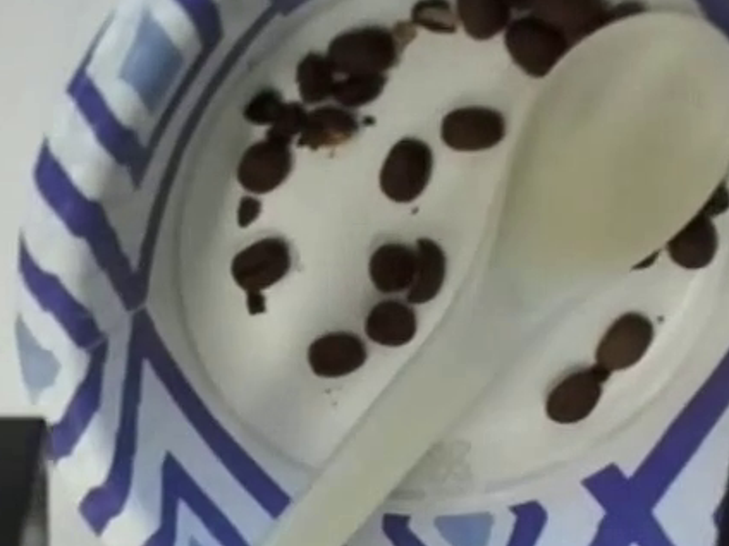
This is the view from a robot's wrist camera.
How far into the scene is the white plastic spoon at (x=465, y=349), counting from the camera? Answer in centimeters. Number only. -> 23.3
